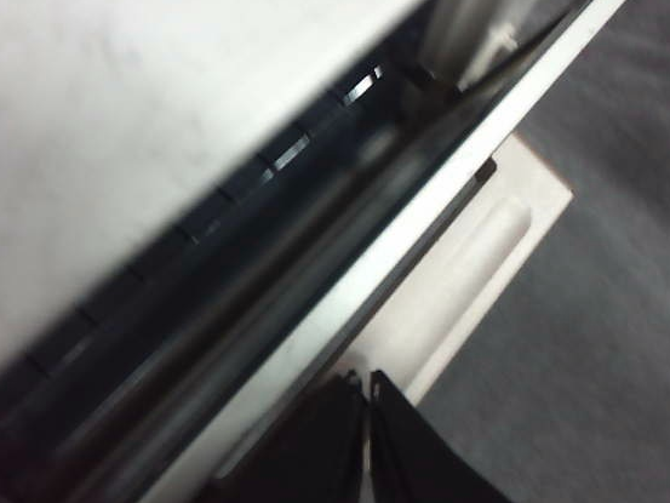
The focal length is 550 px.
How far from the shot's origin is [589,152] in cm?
37.0

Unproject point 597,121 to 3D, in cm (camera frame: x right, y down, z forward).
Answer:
(18.4, -9.1, 37.9)

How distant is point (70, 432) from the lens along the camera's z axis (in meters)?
0.17

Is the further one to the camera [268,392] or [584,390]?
[584,390]

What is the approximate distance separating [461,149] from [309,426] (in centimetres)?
5.6

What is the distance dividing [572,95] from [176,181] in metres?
0.35

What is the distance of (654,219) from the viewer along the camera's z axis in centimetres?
35.6

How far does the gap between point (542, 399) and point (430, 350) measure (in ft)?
0.68

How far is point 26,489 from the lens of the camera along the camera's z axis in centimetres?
16.4

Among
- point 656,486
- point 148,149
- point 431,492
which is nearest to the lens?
point 431,492

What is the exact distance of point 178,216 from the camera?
113 millimetres

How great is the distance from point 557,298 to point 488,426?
9.0cm

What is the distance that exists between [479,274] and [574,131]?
0.935 feet

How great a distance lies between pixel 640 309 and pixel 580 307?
3.9 cm

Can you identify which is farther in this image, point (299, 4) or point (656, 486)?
point (656, 486)

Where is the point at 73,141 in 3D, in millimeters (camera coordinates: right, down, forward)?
(-52, -22, 114)

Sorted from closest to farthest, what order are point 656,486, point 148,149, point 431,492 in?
point 431,492 < point 148,149 < point 656,486

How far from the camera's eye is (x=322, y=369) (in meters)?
0.10

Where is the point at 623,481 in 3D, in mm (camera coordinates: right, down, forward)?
(160, 128, 298)

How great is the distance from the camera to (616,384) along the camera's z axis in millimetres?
316

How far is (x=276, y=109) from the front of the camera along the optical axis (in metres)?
0.12

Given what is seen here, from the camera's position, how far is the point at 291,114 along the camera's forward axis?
0.12m

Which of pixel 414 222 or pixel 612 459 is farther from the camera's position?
pixel 612 459
